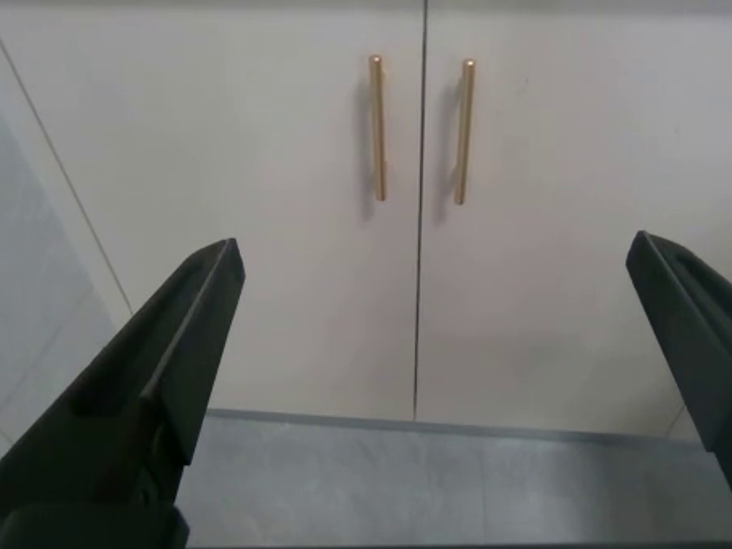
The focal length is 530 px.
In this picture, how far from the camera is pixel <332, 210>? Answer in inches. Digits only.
22.1
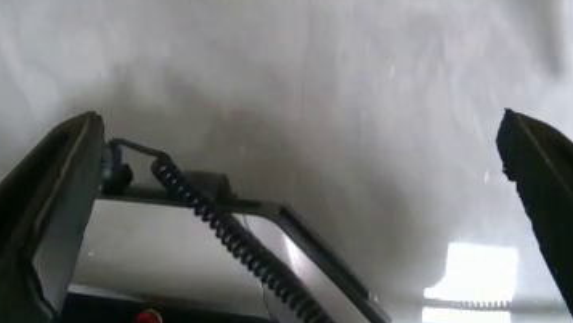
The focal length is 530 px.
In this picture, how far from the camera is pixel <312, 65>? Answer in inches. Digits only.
28.1
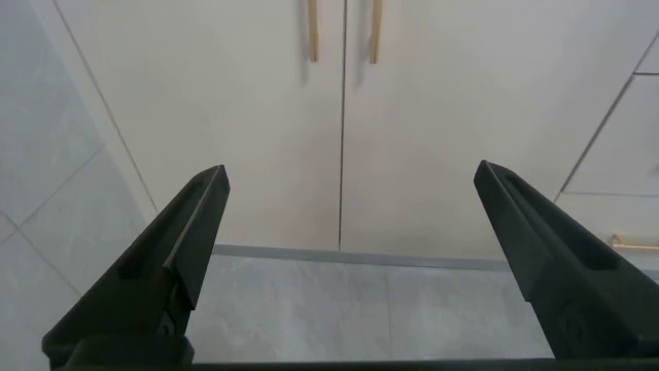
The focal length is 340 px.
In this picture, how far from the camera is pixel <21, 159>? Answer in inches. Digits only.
18.5
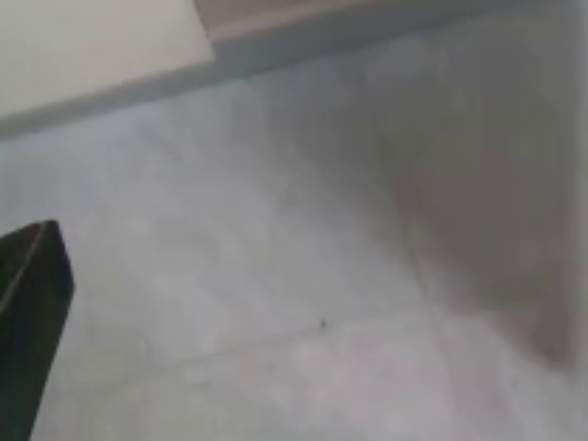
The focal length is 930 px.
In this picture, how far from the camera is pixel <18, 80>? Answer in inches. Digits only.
29.5
